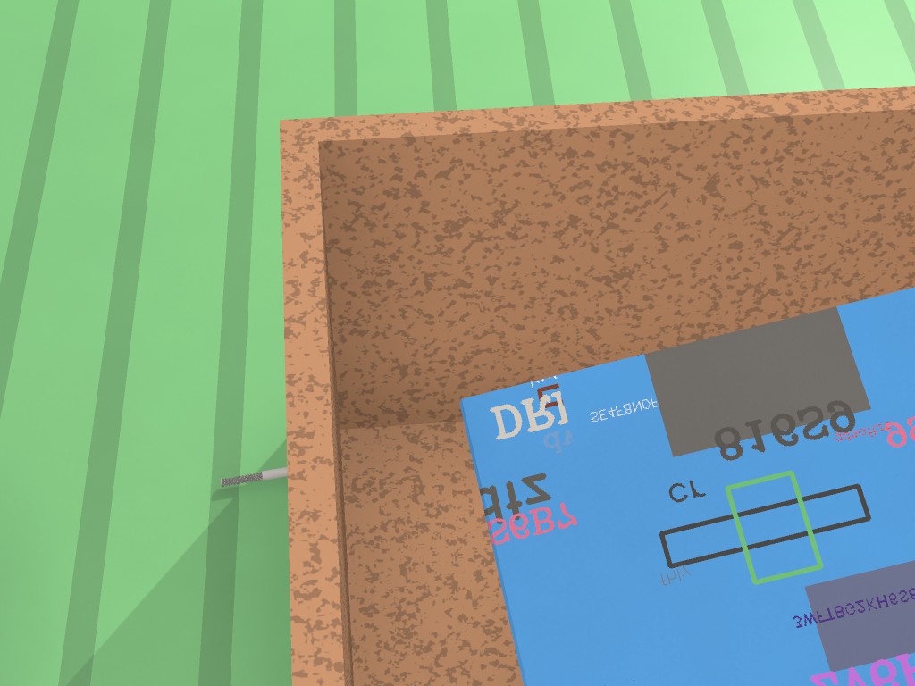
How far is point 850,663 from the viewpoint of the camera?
1.120 feet

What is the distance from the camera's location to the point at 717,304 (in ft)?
1.548

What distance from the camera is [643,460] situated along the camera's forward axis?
0.365 metres

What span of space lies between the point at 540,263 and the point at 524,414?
8.9 cm

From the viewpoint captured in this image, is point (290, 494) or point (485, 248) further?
point (485, 248)

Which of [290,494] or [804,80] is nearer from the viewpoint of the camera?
[290,494]

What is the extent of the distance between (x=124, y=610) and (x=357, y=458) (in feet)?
0.279

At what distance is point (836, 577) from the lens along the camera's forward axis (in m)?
0.349

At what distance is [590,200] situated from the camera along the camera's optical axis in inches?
17.19

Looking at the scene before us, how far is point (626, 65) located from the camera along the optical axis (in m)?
0.635

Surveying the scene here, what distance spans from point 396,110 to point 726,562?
30.8 centimetres

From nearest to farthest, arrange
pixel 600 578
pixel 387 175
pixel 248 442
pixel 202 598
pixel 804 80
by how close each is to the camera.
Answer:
pixel 600 578 < pixel 387 175 < pixel 202 598 < pixel 248 442 < pixel 804 80

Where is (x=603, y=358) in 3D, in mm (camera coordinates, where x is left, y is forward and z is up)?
(-45, 485, -5)

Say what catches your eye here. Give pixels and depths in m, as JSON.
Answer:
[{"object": "bolt", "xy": [256, 476], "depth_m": 0.484}]

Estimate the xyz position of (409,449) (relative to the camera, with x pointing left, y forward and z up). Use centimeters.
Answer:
(1.5, 49.2, -3.4)

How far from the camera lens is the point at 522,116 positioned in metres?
0.420

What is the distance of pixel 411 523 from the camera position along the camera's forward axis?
472 mm

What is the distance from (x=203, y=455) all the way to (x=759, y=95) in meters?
0.204
